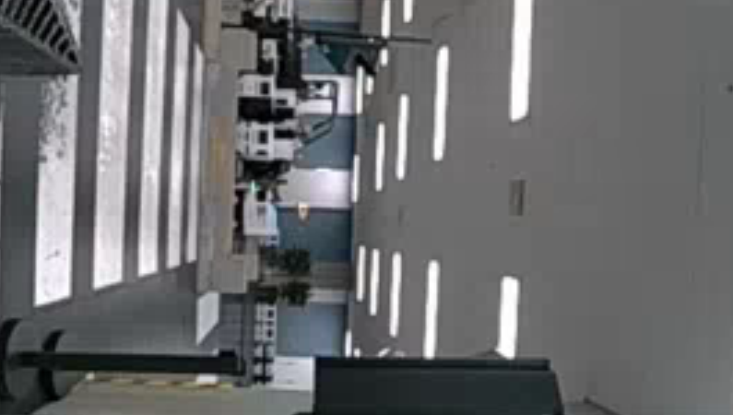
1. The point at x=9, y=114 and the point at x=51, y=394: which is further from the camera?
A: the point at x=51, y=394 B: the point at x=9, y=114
A
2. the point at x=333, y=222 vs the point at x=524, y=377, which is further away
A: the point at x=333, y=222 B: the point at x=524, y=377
A
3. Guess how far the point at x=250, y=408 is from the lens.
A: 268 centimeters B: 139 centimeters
A
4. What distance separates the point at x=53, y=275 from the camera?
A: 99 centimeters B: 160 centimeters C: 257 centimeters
C
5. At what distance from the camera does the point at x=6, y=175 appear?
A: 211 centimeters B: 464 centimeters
A
